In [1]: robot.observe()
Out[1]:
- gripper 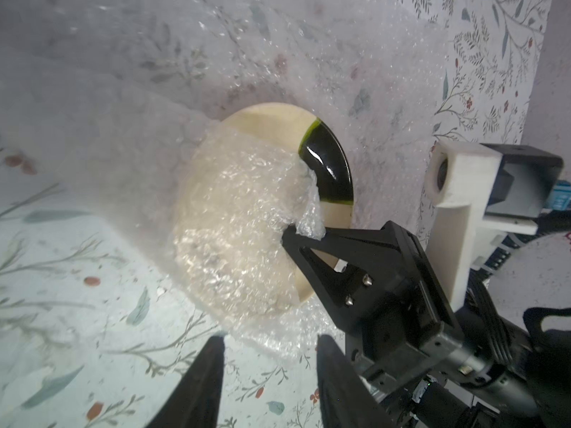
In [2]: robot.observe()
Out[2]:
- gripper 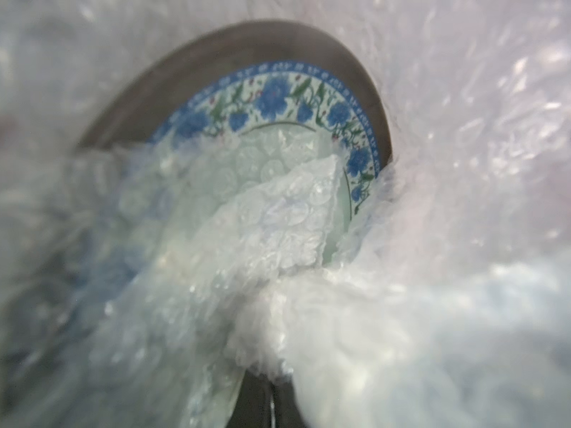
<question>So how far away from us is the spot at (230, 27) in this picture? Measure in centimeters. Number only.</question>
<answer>6.4</answer>
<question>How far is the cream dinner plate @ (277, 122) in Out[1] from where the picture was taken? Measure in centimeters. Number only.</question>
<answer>17.6</answer>
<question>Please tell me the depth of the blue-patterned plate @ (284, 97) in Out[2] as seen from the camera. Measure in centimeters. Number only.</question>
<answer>8.0</answer>
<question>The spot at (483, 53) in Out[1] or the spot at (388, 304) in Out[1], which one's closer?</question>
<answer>spot at (388, 304) in Out[1]</answer>
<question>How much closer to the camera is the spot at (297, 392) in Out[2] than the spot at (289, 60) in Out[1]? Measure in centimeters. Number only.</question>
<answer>10.4</answer>
